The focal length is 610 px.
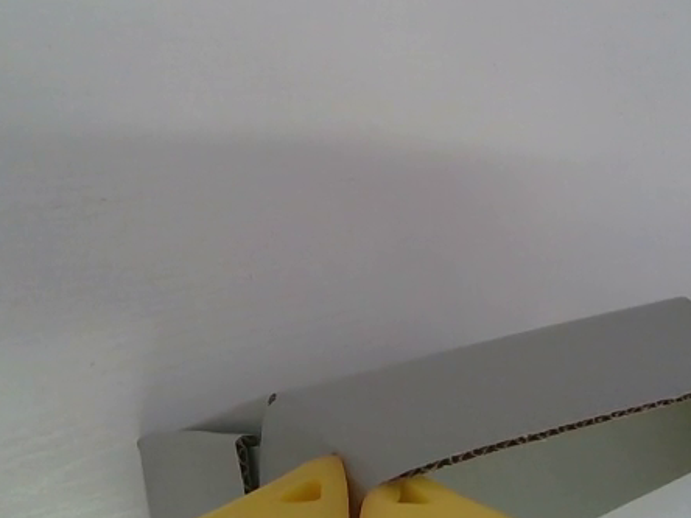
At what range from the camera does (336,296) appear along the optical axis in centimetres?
22.9

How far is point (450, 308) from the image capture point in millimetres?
255

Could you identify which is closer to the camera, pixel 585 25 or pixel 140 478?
pixel 140 478

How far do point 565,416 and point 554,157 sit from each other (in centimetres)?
22.9

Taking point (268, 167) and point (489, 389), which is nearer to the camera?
point (489, 389)

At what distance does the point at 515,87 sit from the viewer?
29.9 cm

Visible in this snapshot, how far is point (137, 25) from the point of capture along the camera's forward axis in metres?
0.21

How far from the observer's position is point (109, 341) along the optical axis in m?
0.19

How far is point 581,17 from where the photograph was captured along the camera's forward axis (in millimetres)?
336

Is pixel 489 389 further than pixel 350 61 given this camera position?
No

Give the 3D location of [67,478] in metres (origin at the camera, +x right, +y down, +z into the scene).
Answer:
(-0.081, 0.064, 0.174)

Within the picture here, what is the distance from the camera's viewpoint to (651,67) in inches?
14.16

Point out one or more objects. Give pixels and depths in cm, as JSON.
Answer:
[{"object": "wall", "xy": [347, 87], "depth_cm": 25.0}]

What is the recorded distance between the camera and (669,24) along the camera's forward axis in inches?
14.89

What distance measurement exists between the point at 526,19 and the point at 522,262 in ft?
0.42

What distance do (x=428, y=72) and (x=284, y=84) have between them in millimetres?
73

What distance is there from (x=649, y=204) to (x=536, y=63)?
10.1cm

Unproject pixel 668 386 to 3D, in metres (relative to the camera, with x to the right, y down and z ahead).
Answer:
(0.059, 0.023, 0.111)
